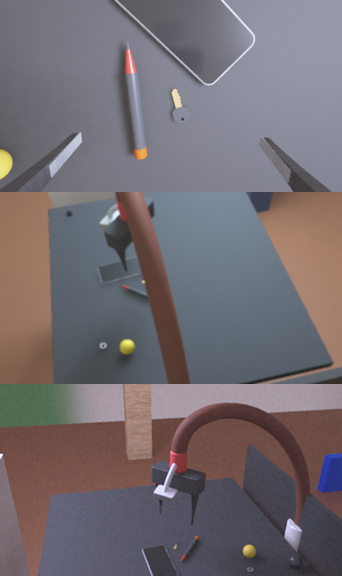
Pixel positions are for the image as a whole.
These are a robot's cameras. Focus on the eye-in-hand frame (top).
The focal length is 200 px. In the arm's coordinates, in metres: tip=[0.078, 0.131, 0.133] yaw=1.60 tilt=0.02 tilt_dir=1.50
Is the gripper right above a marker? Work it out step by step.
Marker: at (135, 106)
Spot straight below the gripper: (169, 86)
Error right in the picture ≈ -0.039 m
Error up in the picture ≈ -0.020 m
Picture right, in the arm's axes = (cos(yaw), sin(yaw)) = (cos(1.60), sin(1.60)) = (-0.029, 1.000)
Picture up, in the arm's axes = (-sin(yaw), cos(yaw)) = (-1.000, -0.029)
Move = error right * picture right + error up * picture up = -0.039 * (-0.029, 1.000) + (-0.020) * (-1.000, -0.029) = (0.021, -0.038) m
Goal = tip + move = (0.078, 0.131) + (0.021, -0.038) = (0.099, 0.093) m
Distance to move = sqrt(0.021^2 + (-0.038)^2) = 0.043 m
Lined up (within 0.02 m)? 0.043 >= 0.02, so no
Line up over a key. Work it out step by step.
Key: at (179, 109)
Spot straight below the gripper: (169, 86)
Error right in the picture ≈ 0.012 m
Error up in the picture ≈ -0.027 m
Picture right, in the arm's axes = (cos(yaw), sin(yaw)) = (cos(1.60), sin(1.60)) = (-0.029, 1.000)
Picture up, in the arm's axes = (-sin(yaw), cos(yaw)) = (-1.000, -0.029)
Move = error right * picture right + error up * picture up = 0.012 * (-0.029, 1.000) + (-0.027) * (-1.000, -0.029) = (0.027, 0.013) m
Goal = tip + move = (0.078, 0.131) + (0.027, 0.013) = (0.105, 0.144) m
Distance to move = sqrt(0.027^2 + 0.013^2) = 0.030 m
Lined up before the move (within 0.02 m)? 0.030 >= 0.02, so no
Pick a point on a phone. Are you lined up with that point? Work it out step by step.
Phone: at (195, 33)
Spot straight below the gripper: (169, 86)
Error right in the picture ≈ 0.026 m
Error up in the picture ≈ 0.060 m
Picture right, in the arm's axes = (cos(yaw), sin(yaw)) = (cos(1.60), sin(1.60)) = (-0.029, 1.000)
Picture up, in the arm's axes = (-sin(yaw), cos(yaw)) = (-1.000, -0.029)
Move = error right * picture right + error up * picture up = 0.026 * (-0.029, 1.000) + 0.060 * (-1.000, -0.029) = (-0.061, 0.024) m
Goal = tip + move = (0.078, 0.131) + (-0.061, 0.024) = (0.017, 0.155) m
Distance to move = sqrt((-0.061)^2 + 0.024^2) = 0.066 m
Lined up (within 0.02 m)? 0.066 >= 0.02, so no
